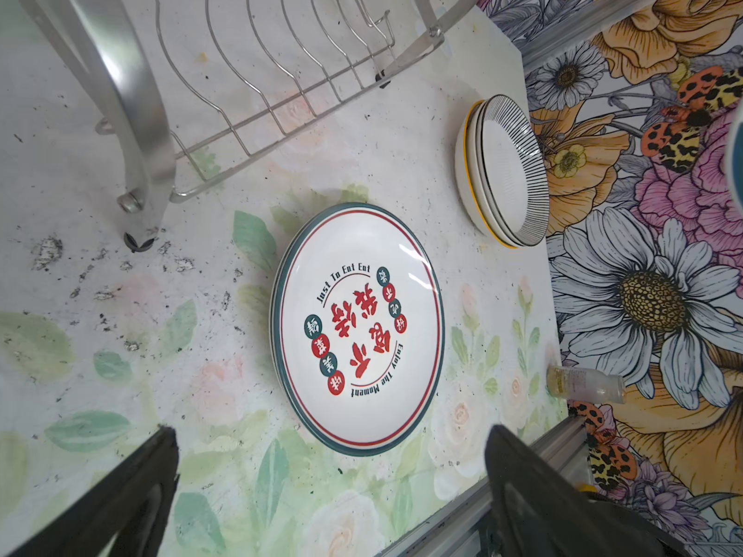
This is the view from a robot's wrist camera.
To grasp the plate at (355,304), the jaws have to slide right.
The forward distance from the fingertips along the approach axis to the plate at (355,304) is 0.18m.
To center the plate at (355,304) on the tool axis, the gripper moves 0.02m to the right and 0.07m down.
